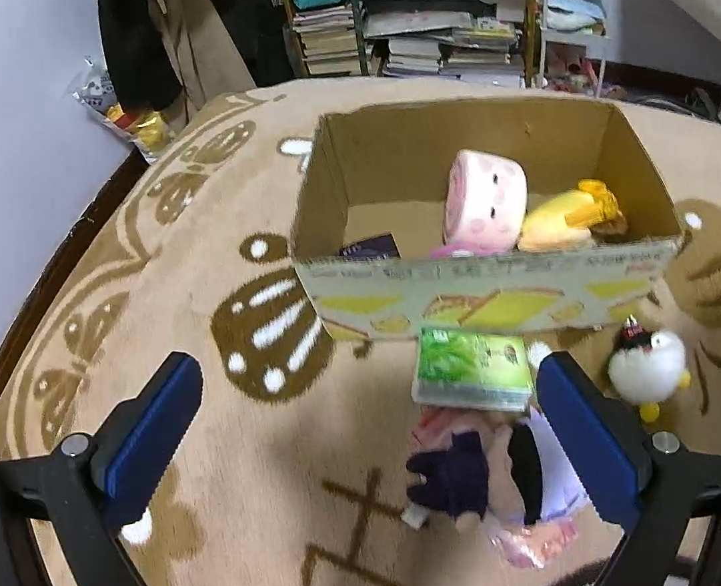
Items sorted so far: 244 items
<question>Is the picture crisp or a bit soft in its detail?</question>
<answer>A bit soft</answer>
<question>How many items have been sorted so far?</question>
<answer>244 items</answer>
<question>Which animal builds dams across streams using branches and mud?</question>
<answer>The beaver</answer>
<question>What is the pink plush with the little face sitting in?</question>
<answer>An open cardboard box</answer>
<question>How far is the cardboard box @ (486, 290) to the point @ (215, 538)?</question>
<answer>25.7 cm</answer>
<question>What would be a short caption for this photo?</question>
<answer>Robot gripper facing soft toys and a box</answer>
